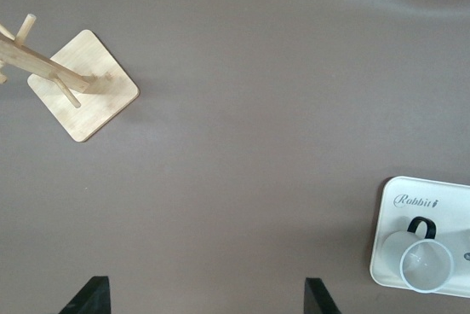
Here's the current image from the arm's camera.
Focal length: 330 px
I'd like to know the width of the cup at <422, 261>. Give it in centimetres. 9.5
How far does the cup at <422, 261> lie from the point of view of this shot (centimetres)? 64.7
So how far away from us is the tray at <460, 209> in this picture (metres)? 0.653
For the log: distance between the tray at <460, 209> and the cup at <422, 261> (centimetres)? 12.9
